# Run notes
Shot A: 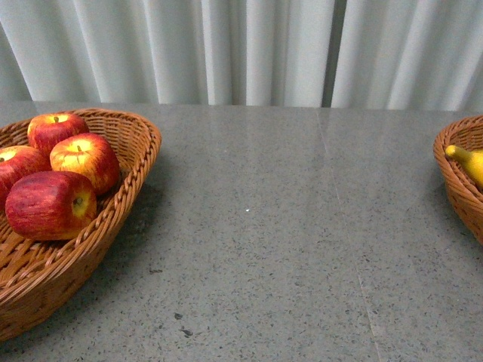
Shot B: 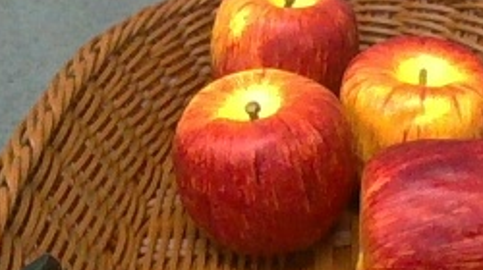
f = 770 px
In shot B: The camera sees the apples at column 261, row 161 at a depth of 11 in.
